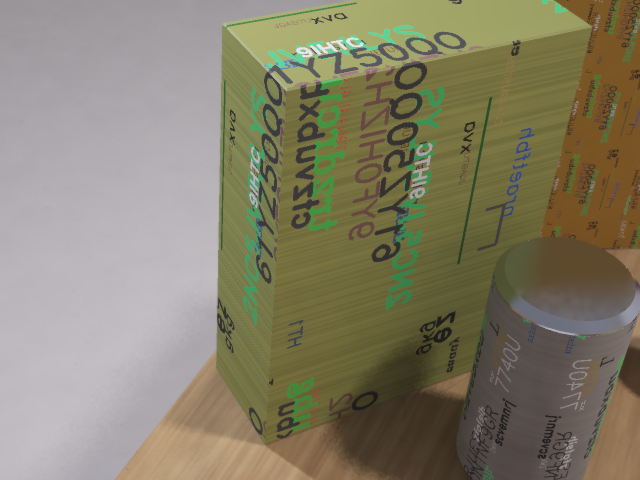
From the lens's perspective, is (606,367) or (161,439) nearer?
(606,367)

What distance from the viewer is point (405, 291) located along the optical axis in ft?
1.738

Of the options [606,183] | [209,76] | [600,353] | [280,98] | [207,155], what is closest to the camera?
[280,98]

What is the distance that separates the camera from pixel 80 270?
5.767 feet

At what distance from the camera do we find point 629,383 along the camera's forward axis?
0.602m

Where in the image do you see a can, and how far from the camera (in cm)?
(546,360), 46.7 cm

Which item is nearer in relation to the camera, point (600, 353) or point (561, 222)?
point (600, 353)

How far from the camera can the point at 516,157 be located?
0.511 meters

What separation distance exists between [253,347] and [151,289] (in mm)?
1231

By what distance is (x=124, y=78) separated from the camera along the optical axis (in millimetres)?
2250

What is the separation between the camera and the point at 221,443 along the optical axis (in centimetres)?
54.7

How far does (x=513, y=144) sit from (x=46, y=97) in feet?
5.907

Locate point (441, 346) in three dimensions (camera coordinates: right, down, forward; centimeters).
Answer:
(6.5, 5.7, 57.2)

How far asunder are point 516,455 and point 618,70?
0.239m

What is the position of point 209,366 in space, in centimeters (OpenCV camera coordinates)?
(-6.0, 6.9, 58.9)

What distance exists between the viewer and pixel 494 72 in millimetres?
470

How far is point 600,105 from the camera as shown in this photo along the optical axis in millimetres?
628

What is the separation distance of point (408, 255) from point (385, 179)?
5.3 centimetres
